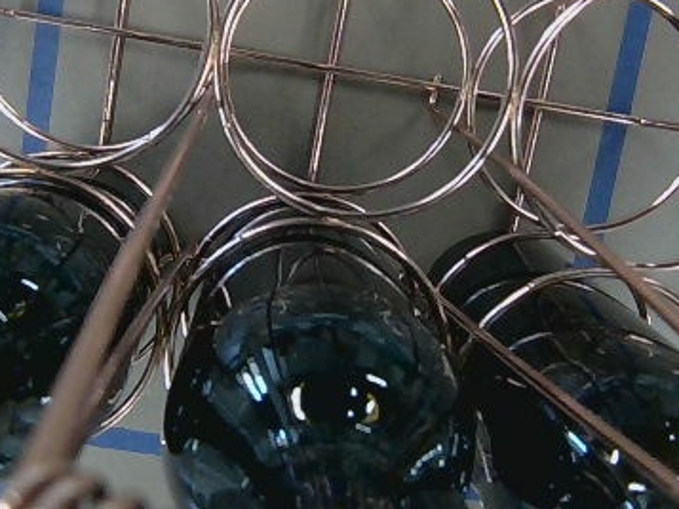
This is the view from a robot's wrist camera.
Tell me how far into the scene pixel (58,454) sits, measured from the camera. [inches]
6.1 inches

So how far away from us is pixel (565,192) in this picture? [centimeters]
37.8 centimeters

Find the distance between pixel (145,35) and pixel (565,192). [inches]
7.4 inches

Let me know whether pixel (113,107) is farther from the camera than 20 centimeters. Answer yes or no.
yes

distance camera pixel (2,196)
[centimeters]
21.4 centimeters

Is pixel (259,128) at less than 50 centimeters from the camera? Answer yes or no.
yes

